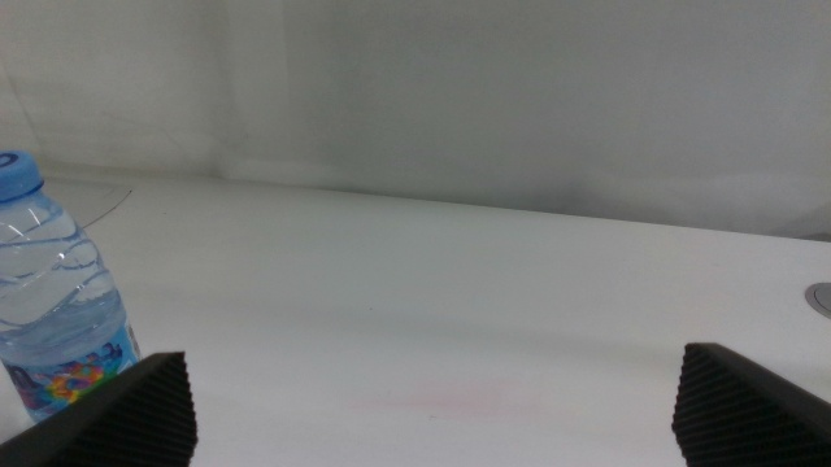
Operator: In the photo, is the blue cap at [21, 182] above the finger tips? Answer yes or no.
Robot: yes
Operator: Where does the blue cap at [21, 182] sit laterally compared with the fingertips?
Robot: 0.18 meters to the left
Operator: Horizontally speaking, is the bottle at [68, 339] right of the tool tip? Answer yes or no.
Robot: no
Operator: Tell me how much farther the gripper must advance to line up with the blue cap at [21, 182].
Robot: 0.15 meters
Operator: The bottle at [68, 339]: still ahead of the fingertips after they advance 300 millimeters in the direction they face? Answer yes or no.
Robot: no
